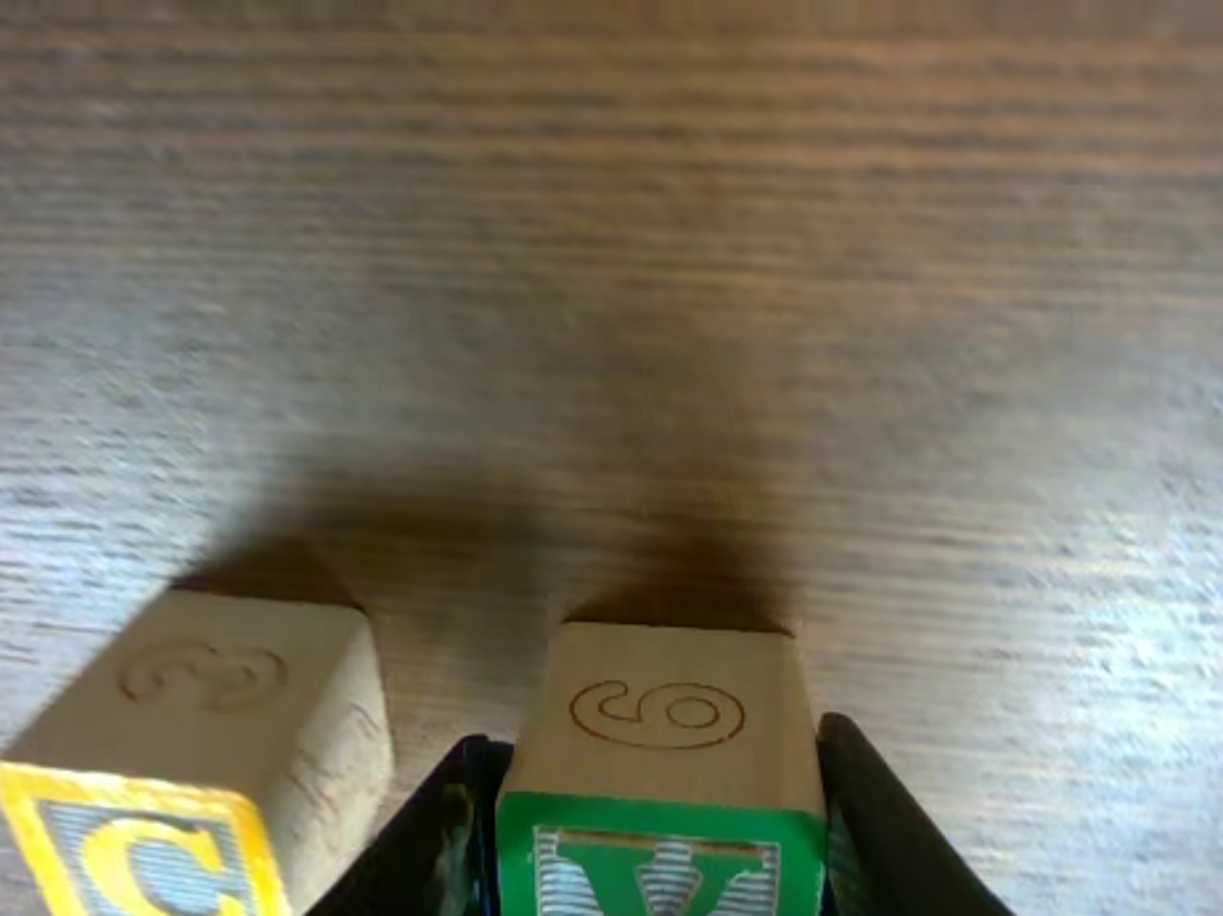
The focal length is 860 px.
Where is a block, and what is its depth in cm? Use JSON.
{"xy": [660, 798], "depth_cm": 7.8}
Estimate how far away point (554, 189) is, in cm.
8.2
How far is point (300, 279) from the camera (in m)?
0.090
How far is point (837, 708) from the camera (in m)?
0.108
